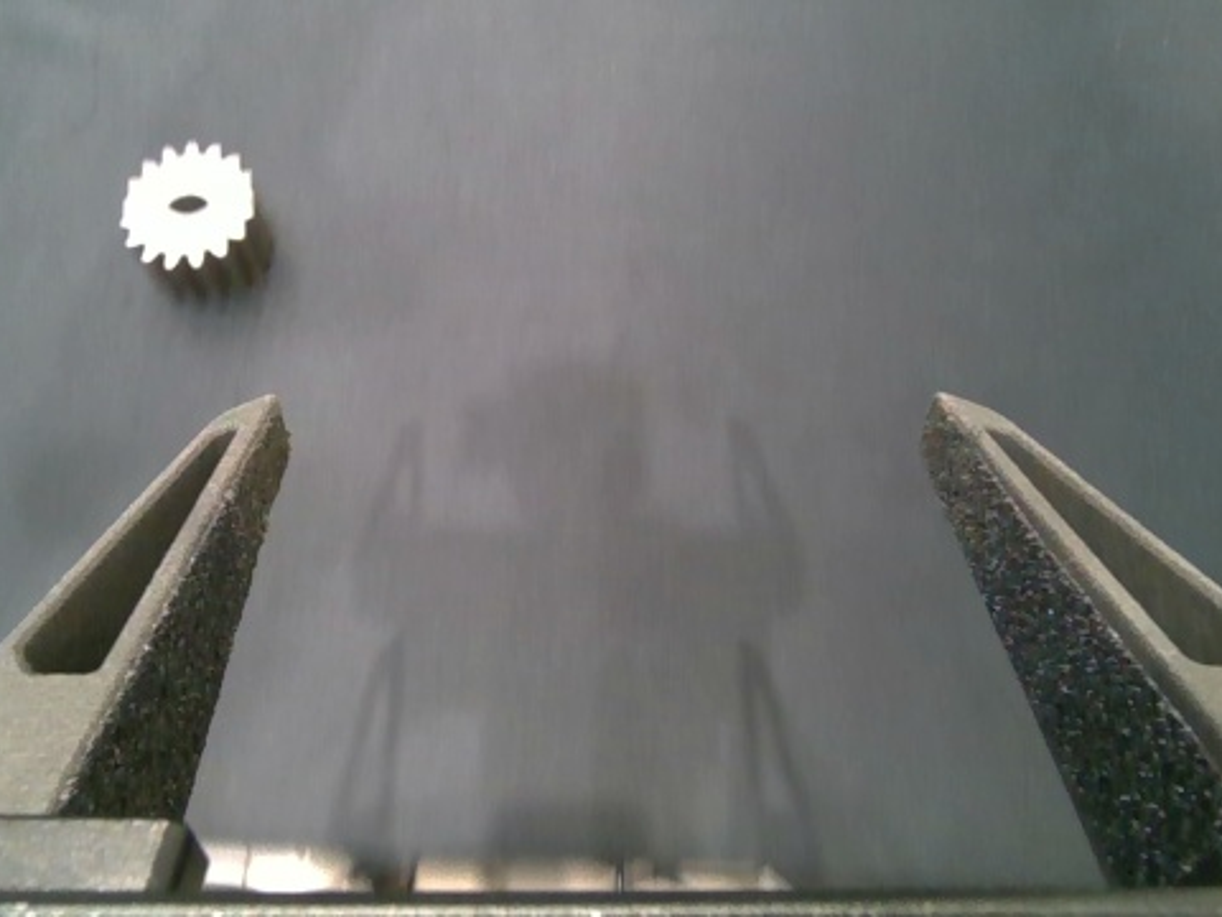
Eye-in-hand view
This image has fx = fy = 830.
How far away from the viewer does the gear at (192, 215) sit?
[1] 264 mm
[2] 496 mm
1
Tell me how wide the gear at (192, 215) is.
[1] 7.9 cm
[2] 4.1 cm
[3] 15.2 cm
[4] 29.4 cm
2
